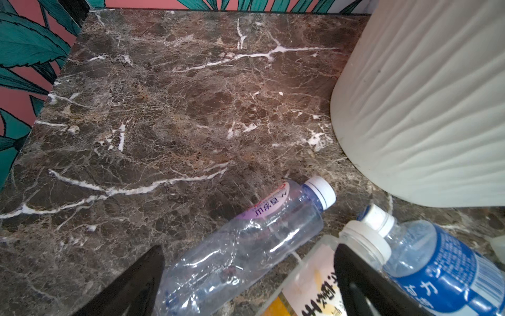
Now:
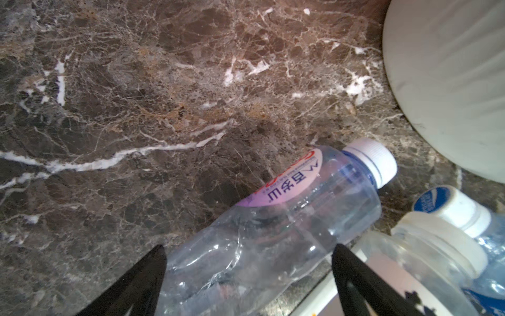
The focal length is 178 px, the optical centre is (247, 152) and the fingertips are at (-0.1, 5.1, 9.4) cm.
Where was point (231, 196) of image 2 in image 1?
[229, 213]
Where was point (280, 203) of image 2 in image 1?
[262, 217]
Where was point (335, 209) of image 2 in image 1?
[295, 222]
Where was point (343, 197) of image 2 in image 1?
[300, 214]
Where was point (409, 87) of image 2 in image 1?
[346, 140]
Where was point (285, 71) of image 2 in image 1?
[267, 129]
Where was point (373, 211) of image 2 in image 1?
[319, 223]
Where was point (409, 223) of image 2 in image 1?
[347, 228]
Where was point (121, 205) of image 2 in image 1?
[154, 218]
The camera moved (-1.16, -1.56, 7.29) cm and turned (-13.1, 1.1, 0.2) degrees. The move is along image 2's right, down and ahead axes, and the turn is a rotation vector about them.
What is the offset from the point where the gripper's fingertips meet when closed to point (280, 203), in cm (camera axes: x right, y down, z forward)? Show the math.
Same point in image 1: (262, 217)
Lens distortion: small, but non-square pixels can throw off triangulation
Estimated depth ≈ 10.0 cm
Right of the camera ≈ 1.9 cm
Down from the camera ≈ 2.7 cm
Offset = (right, down, depth) - fingertips = (1.9, 2.7, 10.0) - (-0.1, 5.1, 9.4) = (2.0, -2.4, 0.6) cm
Between the fingers? no
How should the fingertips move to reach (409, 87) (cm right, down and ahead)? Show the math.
Same point in image 1: (346, 140)
Lens distortion: small
With the camera's turn undone = (346, 140) rotated by (13.1, -1.1, -0.2) degrees = (346, 98)
Parallax in x = 346 - 409 = -63 px
Pixels from centre = 346 - 247 = 99 px
Depth = (focal length × move right - pixels from centre × move ahead) / parallax = (178 × (-1.16) - 99 × 7.29) / (-63) = (-206.48 - 721.71) / (-63) = -928.19 / (-63) = 14.7 cm
Right of the camera ≈ 13.5 cm
Down from the camera ≈ -5.1 cm
Offset = (right, down, depth) - fingertips = (13.5, -5.1, 14.7) - (-0.1, 5.1, 9.4) = (13.6, -10.2, 5.3) cm
Between the fingers? no
